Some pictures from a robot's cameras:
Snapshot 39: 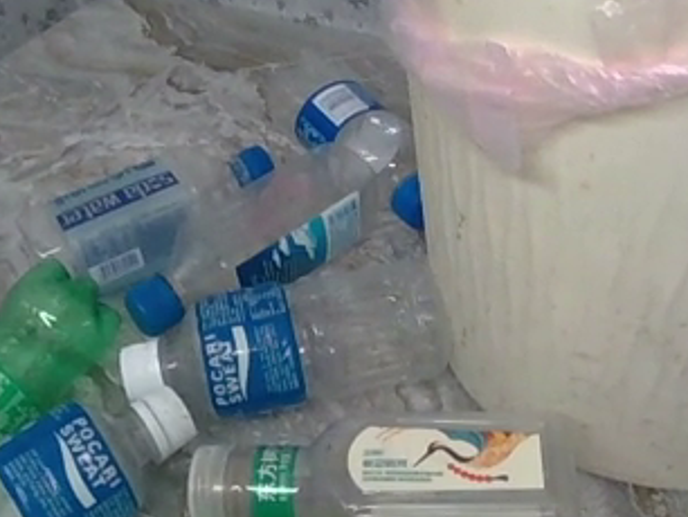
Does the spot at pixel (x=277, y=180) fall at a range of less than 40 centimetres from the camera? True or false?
false
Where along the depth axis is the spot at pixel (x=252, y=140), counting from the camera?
approximately 64.7 centimetres
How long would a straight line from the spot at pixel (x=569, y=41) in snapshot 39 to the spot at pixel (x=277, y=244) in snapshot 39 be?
approximately 25.2 centimetres
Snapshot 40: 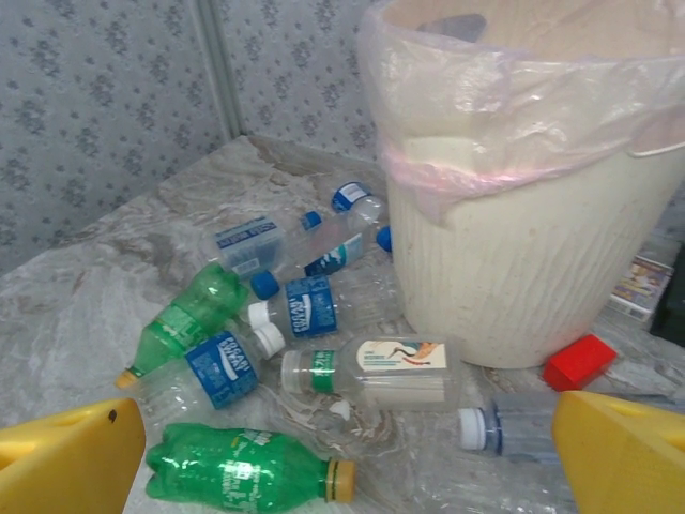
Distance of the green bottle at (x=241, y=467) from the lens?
approximately 30.5 centimetres
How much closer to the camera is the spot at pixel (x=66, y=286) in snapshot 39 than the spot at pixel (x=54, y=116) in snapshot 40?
17.3 centimetres
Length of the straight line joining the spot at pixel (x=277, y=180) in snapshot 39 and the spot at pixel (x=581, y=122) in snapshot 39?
approximately 26.6 centimetres
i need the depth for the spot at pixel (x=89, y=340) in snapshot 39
approximately 45.5 centimetres
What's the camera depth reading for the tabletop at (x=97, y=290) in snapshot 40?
approximately 54.7 centimetres
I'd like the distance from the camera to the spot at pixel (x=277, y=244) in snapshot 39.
approximately 48.9 centimetres
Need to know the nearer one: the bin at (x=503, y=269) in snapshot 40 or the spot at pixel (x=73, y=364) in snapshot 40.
the bin at (x=503, y=269) in snapshot 40
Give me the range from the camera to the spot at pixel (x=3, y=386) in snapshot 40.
approximately 44.5 centimetres
